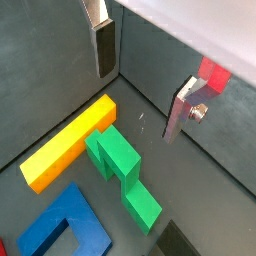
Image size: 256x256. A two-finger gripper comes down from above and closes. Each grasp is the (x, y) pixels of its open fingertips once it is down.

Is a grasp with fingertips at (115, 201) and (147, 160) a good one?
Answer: Yes

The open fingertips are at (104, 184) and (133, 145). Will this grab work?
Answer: Yes

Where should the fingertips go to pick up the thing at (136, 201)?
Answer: [[99, 182], [136, 144]]

